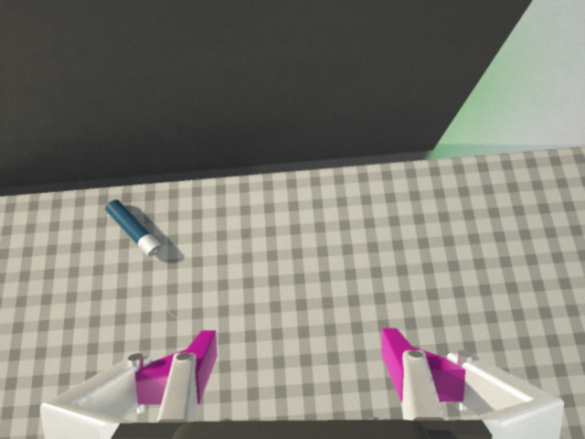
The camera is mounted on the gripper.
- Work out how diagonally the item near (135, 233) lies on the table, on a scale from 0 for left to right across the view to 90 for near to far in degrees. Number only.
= 44
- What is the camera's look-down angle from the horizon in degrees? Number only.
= 73
